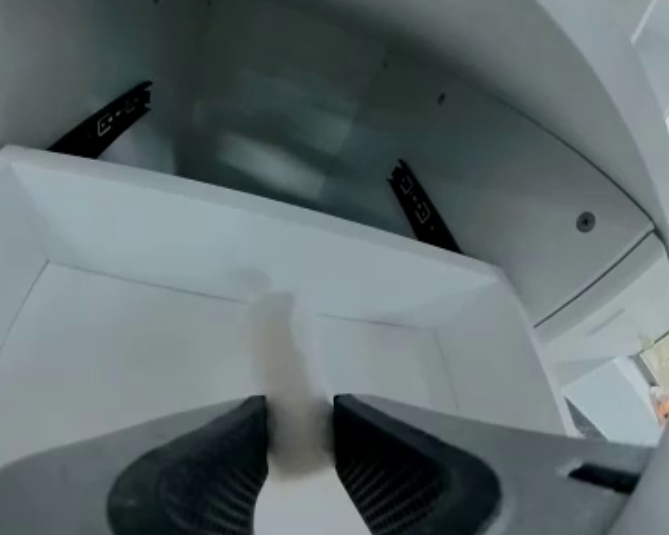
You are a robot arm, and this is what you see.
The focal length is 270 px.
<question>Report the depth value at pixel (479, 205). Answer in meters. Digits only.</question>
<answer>0.26</answer>
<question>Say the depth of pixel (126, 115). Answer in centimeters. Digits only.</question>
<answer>22</answer>
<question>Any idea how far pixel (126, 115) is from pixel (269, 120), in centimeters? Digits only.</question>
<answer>36</answer>
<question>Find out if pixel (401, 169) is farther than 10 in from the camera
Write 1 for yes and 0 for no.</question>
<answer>1</answer>
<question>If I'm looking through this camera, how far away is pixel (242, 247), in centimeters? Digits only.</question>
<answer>14</answer>
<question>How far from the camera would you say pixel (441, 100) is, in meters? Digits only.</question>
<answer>0.33</answer>
